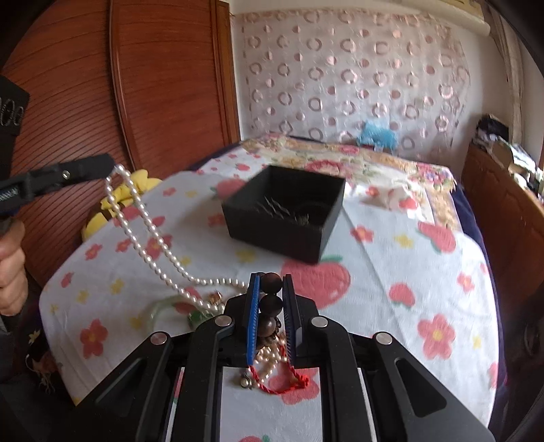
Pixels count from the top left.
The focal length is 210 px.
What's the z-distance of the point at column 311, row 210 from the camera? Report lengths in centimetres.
30.0 cm
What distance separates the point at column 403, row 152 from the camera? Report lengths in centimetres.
160.9 cm
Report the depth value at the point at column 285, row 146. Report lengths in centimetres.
132.0 cm
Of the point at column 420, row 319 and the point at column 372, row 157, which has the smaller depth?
the point at column 420, row 319
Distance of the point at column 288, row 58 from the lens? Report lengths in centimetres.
153.3 cm
